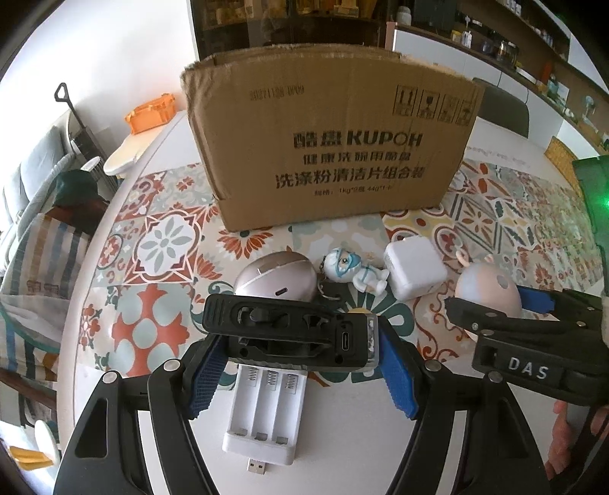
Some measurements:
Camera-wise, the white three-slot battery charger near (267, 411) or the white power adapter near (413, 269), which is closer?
white three-slot battery charger
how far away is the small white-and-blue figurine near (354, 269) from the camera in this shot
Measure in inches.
6.7
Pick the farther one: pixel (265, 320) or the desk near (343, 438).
desk near (343, 438)
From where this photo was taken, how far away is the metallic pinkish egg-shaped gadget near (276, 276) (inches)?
6.4
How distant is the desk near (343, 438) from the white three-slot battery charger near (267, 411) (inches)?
2.2
